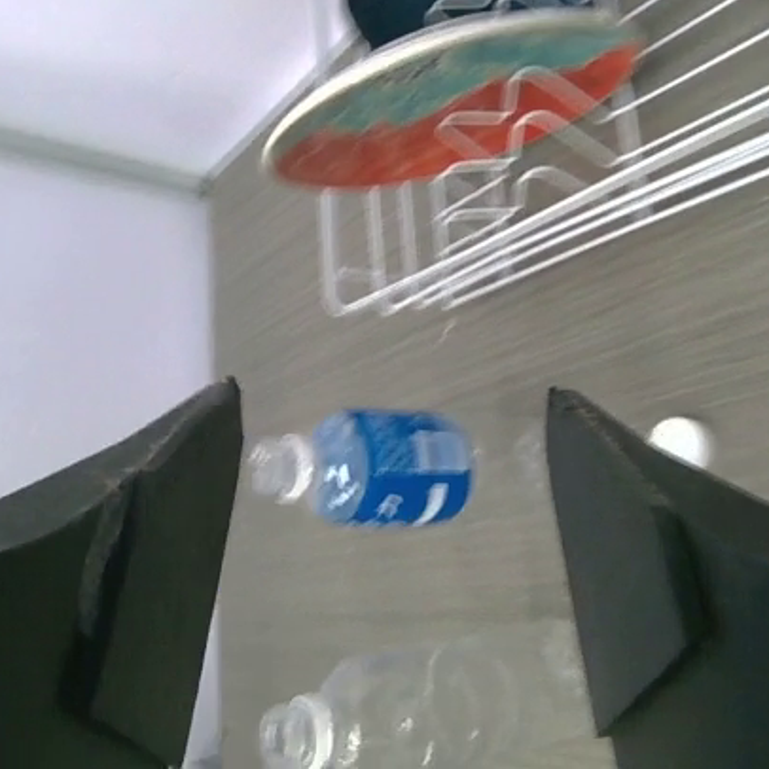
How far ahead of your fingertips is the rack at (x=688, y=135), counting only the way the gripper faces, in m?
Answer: 0.270 m.
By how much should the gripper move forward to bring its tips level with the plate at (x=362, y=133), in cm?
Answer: 29.3 cm.
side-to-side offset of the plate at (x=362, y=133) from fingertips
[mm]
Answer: 25 mm left.
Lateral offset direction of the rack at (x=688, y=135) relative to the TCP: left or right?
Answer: Right.
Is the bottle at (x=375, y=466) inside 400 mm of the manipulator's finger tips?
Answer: Yes.
